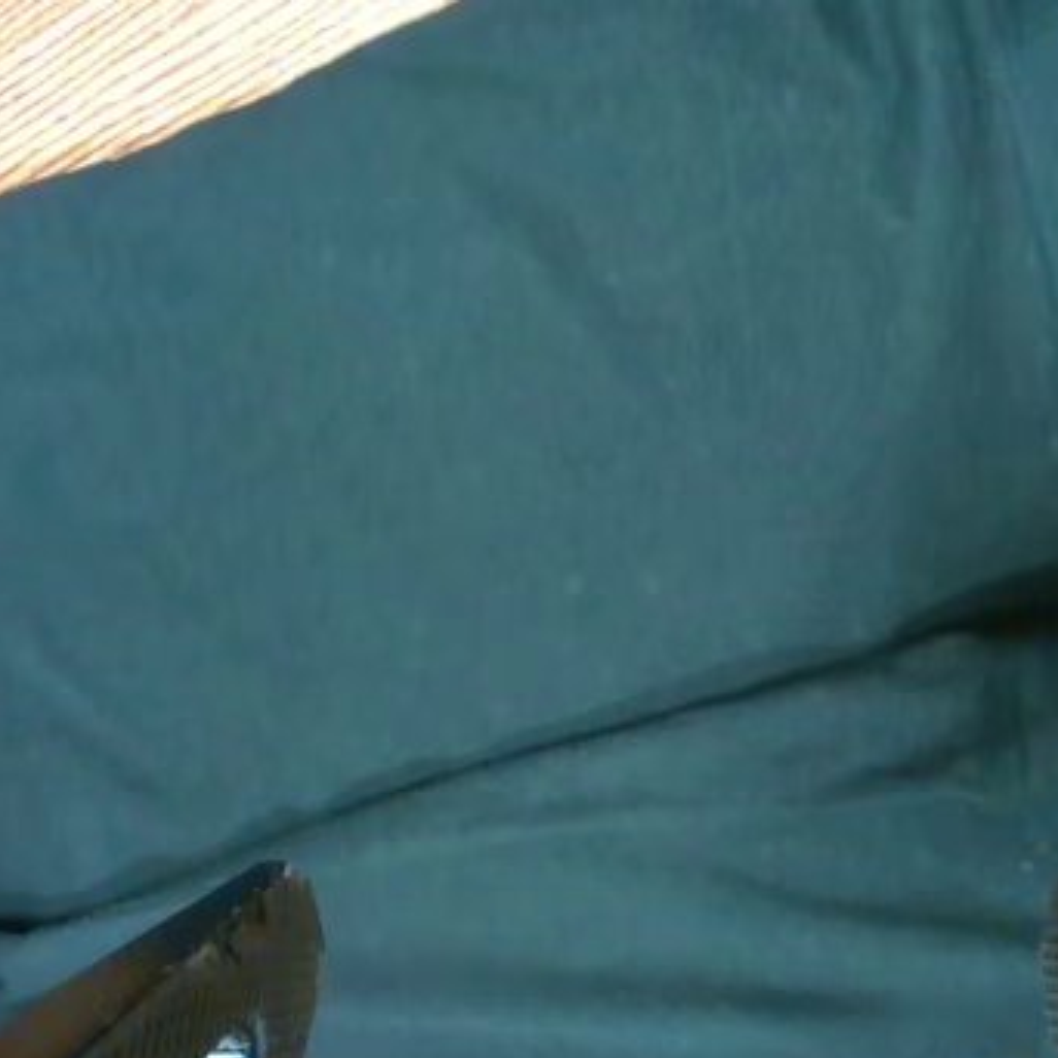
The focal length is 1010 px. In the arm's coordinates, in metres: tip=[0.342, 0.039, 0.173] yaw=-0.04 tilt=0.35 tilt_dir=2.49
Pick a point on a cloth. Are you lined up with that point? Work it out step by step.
Cloth: at (462, 496)
Where the gripper would land: (878, 534)
Offset right in the image ≈ -0.123 m
Offset up in the image ≈ 0.004 m
Image right, in the arm's axes = (cos(yaw), sin(yaw)) = (cos(-0.04), sin(-0.04)) = (0.999, -0.040)
Image up, in the arm's axes = (-sin(yaw), cos(yaw)) = (0.040, 0.999)
Move = offset right × image right + offset up × image up = -0.123 × (0.999, -0.040) + 0.004 × (0.040, 0.999) = (-0.123, 0.009) m
Target = tip + move = (0.342, 0.039) + (-0.123, 0.009) = (0.219, 0.048) m
Distance to move = √((-0.123)² + 0.009²) = 0.123 m
Lined up (within 0.02 m)? 0.123 ≥ 0.02, so no
